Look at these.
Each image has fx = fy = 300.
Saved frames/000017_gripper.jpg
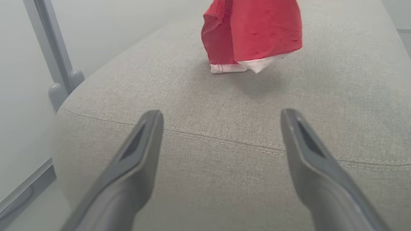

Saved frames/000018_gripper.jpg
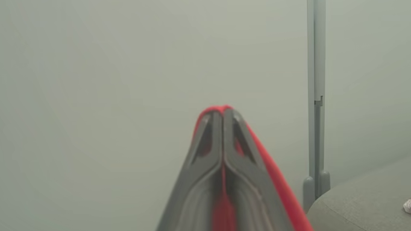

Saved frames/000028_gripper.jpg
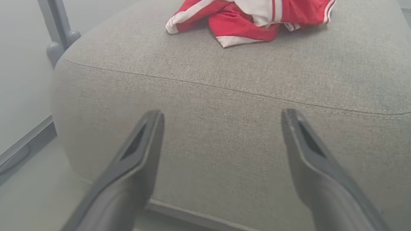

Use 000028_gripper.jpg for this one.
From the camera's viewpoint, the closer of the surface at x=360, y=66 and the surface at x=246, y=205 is the surface at x=360, y=66.
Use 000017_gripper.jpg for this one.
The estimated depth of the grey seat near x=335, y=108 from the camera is 32.6cm.
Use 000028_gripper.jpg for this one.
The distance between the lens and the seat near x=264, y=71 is 32.9cm.
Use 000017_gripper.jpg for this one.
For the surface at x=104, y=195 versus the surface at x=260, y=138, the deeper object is the surface at x=260, y=138.
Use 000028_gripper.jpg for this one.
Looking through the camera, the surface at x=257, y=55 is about 34.4cm away.
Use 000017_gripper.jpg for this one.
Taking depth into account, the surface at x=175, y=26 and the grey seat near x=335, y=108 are 38.6cm apart.
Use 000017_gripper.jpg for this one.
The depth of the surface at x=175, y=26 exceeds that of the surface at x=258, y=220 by 25.3cm.
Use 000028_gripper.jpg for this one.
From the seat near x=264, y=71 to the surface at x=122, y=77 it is 17.8cm.
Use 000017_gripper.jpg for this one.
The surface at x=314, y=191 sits 7.4cm from the camera.
